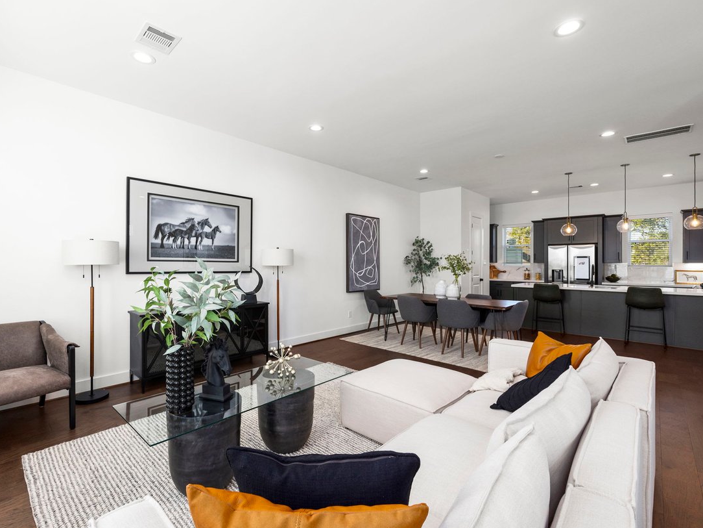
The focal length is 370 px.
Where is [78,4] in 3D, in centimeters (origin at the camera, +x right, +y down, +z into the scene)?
(-171, -161, 224)

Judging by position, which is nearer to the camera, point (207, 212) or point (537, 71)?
point (537, 71)

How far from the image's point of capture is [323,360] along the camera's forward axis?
461 cm

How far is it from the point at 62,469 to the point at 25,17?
2884mm

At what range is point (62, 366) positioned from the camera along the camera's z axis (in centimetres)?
267

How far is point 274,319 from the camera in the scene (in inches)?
198

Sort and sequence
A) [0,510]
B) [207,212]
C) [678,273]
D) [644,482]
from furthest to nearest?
[678,273]
[207,212]
[0,510]
[644,482]

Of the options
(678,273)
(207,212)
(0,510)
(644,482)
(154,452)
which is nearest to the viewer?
(644,482)

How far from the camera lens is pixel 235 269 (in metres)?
4.58

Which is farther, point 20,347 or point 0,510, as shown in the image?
point 20,347

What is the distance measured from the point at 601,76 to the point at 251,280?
412cm

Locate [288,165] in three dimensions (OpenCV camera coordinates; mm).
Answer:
(-904, -1405, 5283)

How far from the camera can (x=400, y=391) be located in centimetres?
233

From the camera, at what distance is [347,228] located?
20.4ft

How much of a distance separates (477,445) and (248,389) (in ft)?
4.55

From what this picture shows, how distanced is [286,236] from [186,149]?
171 centimetres

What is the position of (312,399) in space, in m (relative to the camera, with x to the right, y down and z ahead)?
(-0.25, 0.86, 2.37)

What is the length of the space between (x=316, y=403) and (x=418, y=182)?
198 inches

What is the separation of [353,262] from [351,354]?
6.02 ft

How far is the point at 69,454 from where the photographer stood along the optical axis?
2.30m

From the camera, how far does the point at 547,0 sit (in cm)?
231

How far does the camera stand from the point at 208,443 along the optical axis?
1874 millimetres

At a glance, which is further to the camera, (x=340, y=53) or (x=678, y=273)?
(x=678, y=273)
